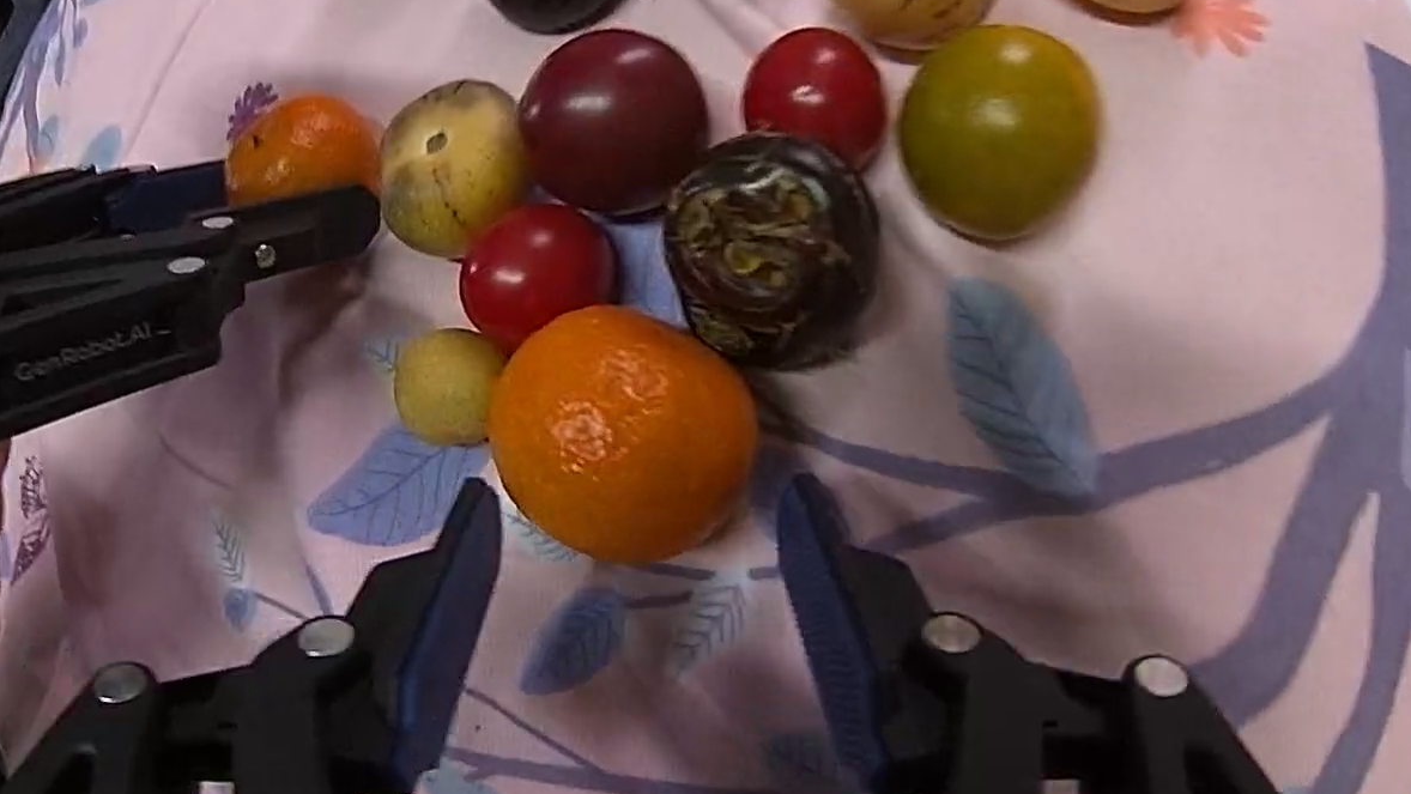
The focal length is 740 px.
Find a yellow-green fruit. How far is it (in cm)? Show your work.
Position in the image: (447, 373)
Edges: (431, 443), (458, 329)
Size in pixels = √((458 − 431)² + (443 − 329)²) = 117 px
Physical size ≈ 2.5 cm
Depth = focal length × physical size / size in pixels = 740 × 2.5 / 117 = 15.8 cm
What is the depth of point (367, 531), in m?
0.16
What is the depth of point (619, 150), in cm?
13.8
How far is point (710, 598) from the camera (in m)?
0.14
